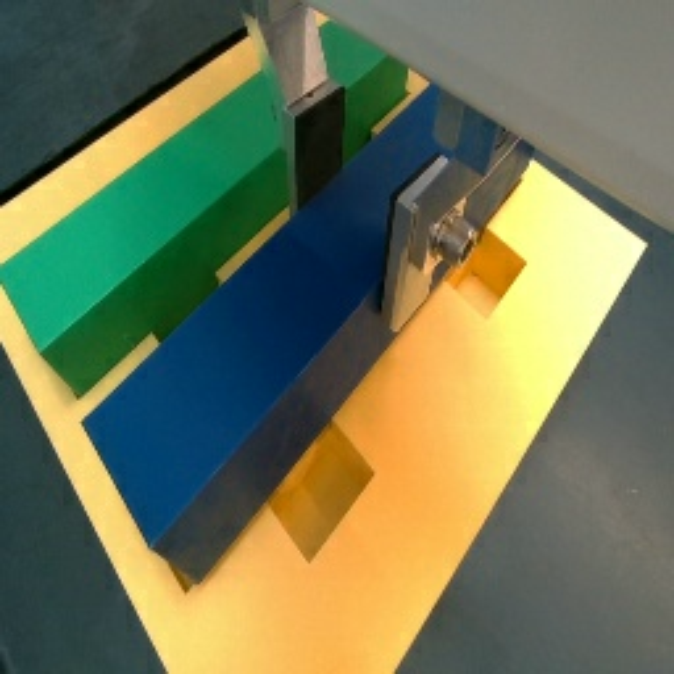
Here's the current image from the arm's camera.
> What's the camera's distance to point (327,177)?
14.9 cm.
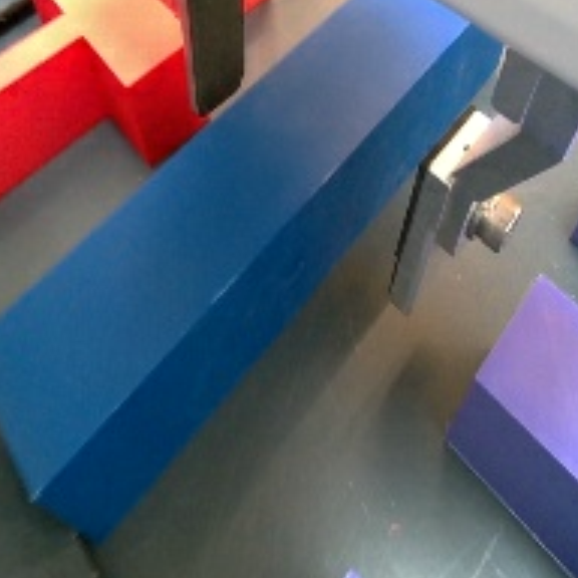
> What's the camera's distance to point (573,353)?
11.2 cm.
